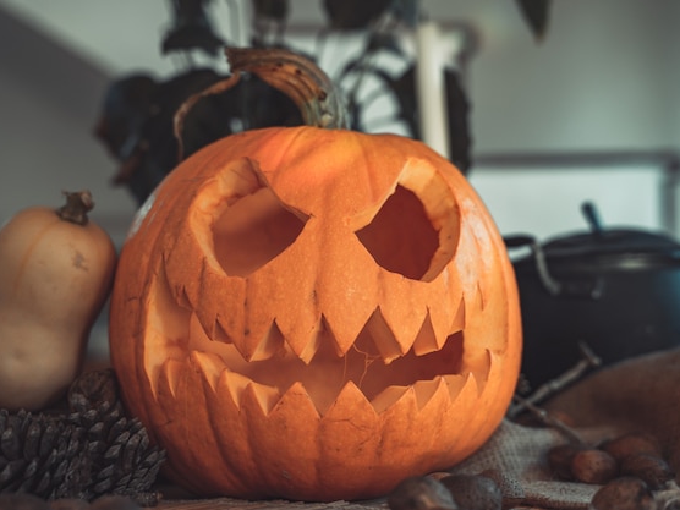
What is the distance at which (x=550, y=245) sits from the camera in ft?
4.08

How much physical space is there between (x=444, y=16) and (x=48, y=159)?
1.44 meters

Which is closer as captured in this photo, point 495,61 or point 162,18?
point 162,18

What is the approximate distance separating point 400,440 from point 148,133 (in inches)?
34.6

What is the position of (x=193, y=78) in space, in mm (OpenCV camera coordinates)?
(-253, -305, 1336)

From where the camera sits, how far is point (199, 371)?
27.6 inches

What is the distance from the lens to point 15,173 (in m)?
2.13

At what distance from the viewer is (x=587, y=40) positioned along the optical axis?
2668 mm

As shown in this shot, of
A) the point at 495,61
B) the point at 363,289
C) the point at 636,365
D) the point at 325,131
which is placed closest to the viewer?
the point at 363,289

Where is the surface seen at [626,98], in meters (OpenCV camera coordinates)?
(1.00, -0.55, 2.66)

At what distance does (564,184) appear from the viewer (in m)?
2.72

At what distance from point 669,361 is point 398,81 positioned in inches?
32.7

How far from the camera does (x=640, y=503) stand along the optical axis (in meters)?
0.60

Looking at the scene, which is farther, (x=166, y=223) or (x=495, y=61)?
(x=495, y=61)

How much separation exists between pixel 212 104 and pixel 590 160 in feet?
5.70

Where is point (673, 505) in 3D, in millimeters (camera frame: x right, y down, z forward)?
(285, 215, 651)

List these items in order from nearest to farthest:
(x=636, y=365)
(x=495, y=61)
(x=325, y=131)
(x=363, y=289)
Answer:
(x=363, y=289) < (x=325, y=131) < (x=636, y=365) < (x=495, y=61)

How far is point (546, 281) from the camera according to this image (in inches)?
45.2

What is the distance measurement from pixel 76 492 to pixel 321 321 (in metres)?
0.25

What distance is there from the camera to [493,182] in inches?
107

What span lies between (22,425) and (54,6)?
1.70 m

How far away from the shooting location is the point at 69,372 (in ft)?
2.63

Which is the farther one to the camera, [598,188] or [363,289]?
[598,188]
